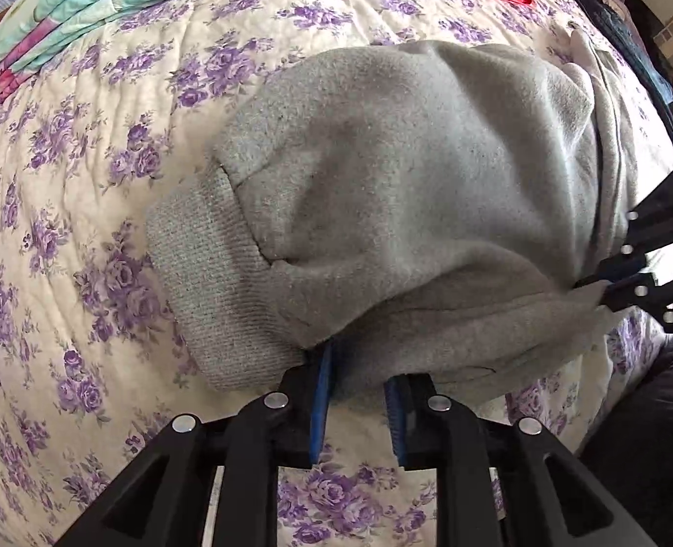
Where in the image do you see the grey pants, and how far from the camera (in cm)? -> 405,186, 10.4 centimetres
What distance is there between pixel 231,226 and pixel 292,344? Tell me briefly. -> Close to 4.7 centimetres.
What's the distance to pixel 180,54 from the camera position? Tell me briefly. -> 16.2 centimetres, roughly.
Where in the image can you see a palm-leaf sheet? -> This image doesn't seem to have a palm-leaf sheet in it.
